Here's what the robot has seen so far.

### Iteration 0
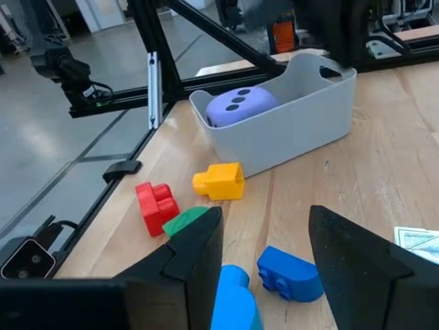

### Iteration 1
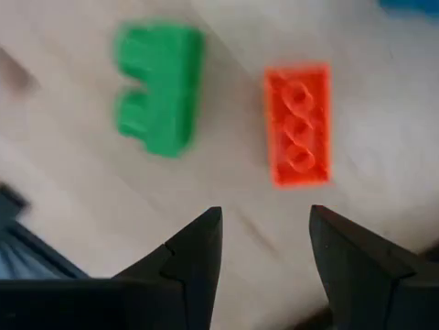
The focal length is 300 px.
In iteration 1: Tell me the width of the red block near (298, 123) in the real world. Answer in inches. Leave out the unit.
1.3
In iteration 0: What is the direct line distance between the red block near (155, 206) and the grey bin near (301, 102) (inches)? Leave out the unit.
7.8
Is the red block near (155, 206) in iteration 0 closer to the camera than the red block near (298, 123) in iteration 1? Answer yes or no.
no
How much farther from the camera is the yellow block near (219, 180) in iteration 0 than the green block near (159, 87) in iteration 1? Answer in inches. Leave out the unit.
7.8
